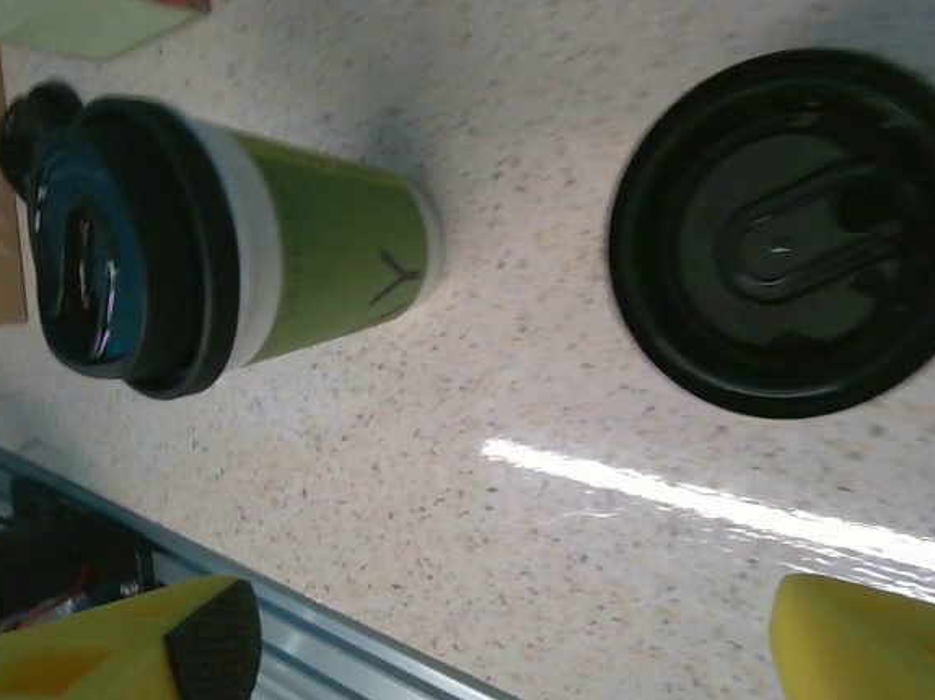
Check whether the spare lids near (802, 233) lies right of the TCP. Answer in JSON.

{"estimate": true}

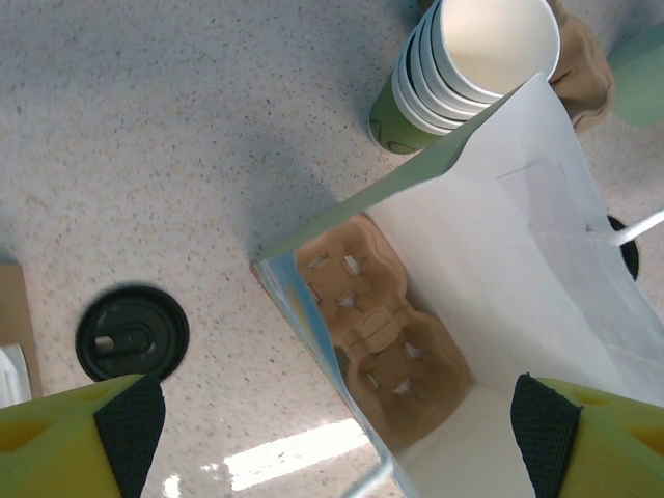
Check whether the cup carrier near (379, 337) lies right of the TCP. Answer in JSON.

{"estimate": true}

